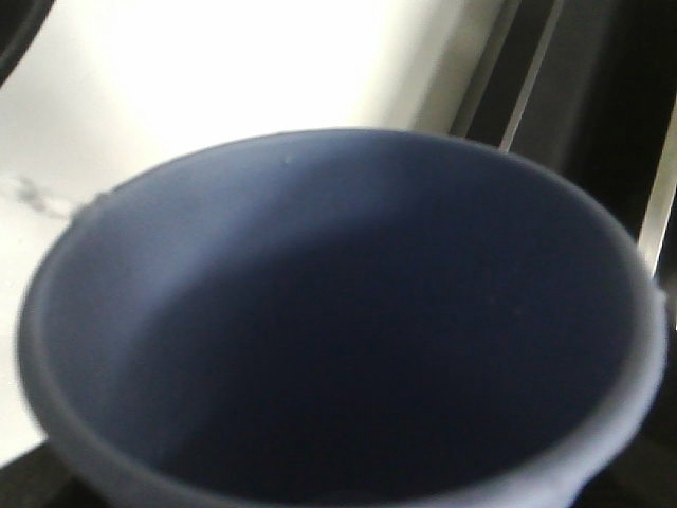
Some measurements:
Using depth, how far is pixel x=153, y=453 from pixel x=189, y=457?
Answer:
1.3 centimeters
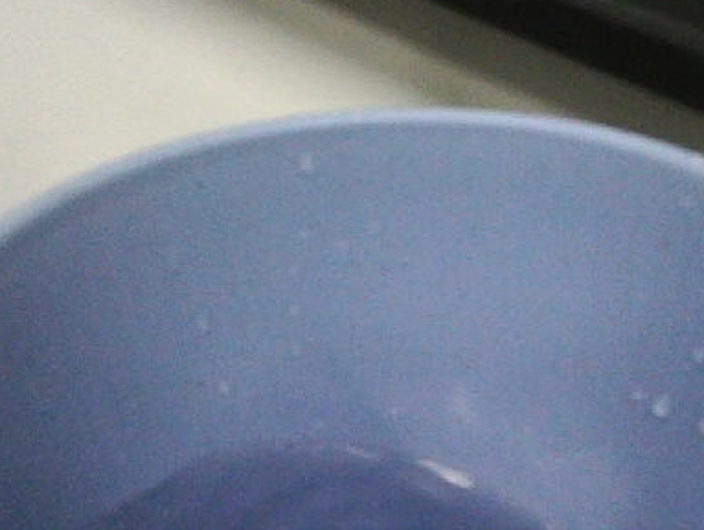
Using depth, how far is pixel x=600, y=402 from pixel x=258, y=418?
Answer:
4.5 centimeters
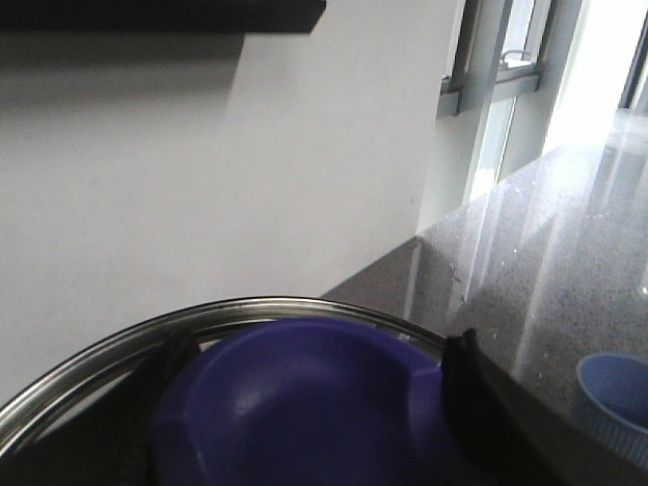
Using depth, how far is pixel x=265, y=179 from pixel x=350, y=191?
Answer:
15.4 centimeters
